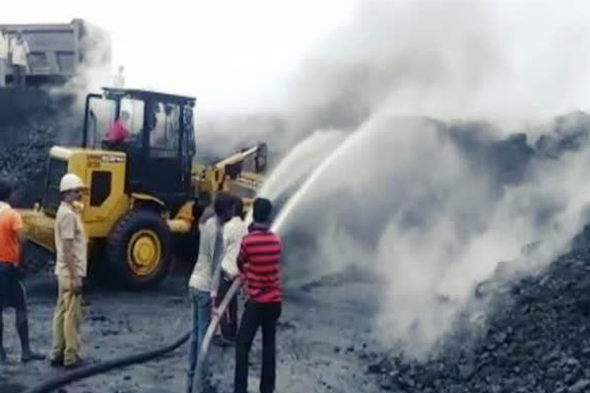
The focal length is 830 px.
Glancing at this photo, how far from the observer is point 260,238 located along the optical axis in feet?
25.9

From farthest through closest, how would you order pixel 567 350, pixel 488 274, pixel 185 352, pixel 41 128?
pixel 41 128 → pixel 488 274 → pixel 185 352 → pixel 567 350

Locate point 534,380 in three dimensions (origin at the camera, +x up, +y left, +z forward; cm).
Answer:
(-181, -236, 825)

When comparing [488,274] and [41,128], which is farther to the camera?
[41,128]

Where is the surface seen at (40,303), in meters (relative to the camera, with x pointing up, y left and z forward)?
(-1.66, 3.98, 13.01)

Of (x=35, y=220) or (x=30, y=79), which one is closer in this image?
(x=35, y=220)

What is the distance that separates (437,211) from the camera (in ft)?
55.4

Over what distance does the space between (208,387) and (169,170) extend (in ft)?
21.7

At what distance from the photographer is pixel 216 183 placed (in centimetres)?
1503

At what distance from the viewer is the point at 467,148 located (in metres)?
18.3

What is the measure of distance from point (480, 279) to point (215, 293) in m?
5.27

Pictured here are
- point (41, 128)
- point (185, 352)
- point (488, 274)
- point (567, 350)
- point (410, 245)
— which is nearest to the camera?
point (567, 350)

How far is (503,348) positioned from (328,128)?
11.3 m

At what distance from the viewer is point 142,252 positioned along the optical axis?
45.1ft

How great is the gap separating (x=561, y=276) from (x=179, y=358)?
15.0ft

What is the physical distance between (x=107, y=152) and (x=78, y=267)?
5271mm

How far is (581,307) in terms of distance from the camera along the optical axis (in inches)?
349

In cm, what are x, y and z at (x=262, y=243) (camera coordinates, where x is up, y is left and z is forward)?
(-44, 31, 788)

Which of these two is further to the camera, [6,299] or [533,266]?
[533,266]

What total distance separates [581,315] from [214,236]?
3940mm

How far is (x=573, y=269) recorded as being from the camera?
9.72 meters

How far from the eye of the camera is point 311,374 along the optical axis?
31.4 ft

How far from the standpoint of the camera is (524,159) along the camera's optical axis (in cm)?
1787
